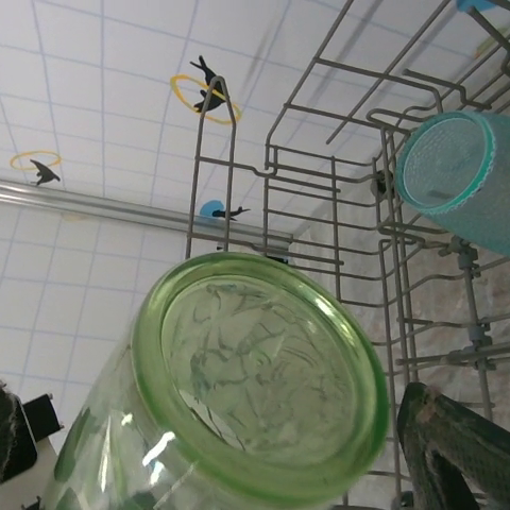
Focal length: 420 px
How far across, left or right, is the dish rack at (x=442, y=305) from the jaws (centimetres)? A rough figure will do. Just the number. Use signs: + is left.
-23
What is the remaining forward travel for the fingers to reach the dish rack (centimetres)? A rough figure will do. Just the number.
26
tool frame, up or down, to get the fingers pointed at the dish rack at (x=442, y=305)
down
